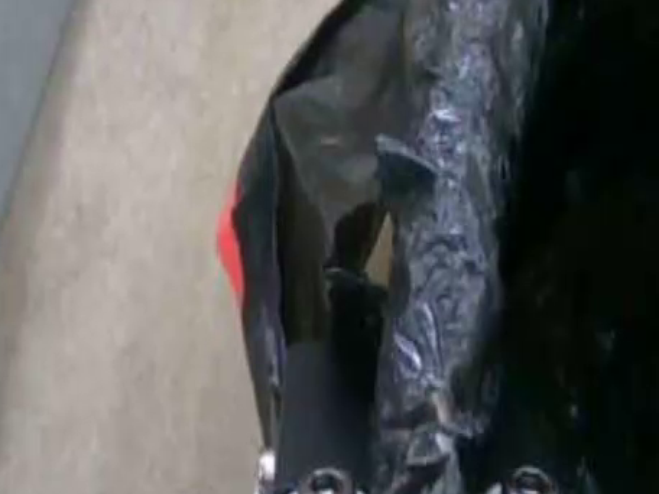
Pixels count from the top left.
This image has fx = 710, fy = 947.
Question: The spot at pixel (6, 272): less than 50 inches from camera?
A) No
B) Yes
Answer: B) Yes

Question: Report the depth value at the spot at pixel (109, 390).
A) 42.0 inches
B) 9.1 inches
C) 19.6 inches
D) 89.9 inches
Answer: C) 19.6 inches

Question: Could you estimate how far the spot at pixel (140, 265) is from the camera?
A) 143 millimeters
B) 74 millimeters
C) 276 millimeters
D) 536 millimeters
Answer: D) 536 millimeters

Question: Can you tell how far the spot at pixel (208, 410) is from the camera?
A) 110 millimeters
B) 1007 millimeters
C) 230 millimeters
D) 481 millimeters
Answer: D) 481 millimeters

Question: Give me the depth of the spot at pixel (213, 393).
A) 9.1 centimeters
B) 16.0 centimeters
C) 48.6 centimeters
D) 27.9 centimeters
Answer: C) 48.6 centimeters

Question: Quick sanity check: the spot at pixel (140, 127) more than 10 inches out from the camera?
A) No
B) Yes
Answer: B) Yes

